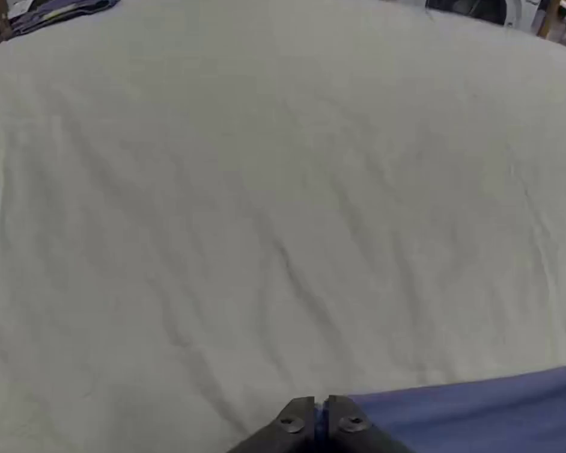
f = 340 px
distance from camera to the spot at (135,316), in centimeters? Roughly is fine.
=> From the viewpoint of this photo, the spot at (135,316) is 20 centimeters away.
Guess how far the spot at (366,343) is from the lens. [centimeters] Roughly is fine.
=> Relative to the camera, the spot at (366,343) sits at a depth of 20 centimeters.
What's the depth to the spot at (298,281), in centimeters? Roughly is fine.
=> The spot at (298,281) is at a depth of 22 centimeters.
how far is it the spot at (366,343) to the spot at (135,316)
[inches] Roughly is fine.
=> The distance from the spot at (366,343) to the spot at (135,316) is 6 inches.
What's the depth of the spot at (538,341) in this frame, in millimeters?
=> Along the camera's viewing axis, the spot at (538,341) is 195 millimeters out.
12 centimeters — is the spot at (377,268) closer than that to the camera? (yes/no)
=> no
